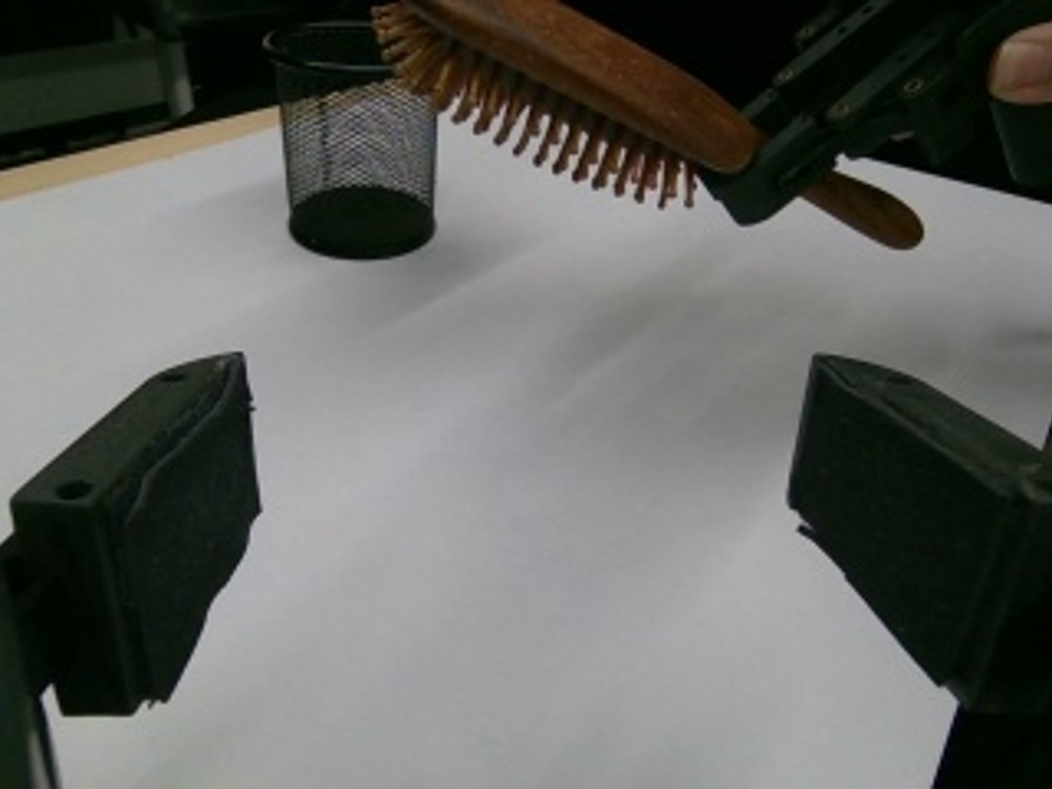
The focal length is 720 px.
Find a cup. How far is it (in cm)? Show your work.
Pixel: (356, 139)
Opposite edges: (285, 149), (435, 128)
Apparent size = √((435 − 285)² + (149 − 128)²) = 151 px
True size ≈ 7.6 cm
Depth = focal length × true size / apparent size = 720 × 7.6 / 151 = 36.2 cm
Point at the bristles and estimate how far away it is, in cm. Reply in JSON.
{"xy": [530, 106], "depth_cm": 24.0}
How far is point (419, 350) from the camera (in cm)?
32.4
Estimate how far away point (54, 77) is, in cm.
154.7
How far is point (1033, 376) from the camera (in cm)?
34.3
